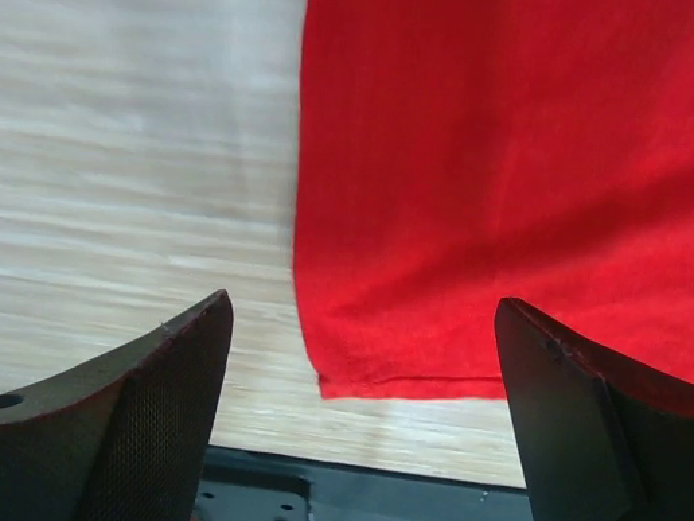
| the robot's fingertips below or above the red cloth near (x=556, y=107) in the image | below |
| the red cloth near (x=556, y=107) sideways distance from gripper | right 48 millimetres |
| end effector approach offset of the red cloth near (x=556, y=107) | 29 millimetres |
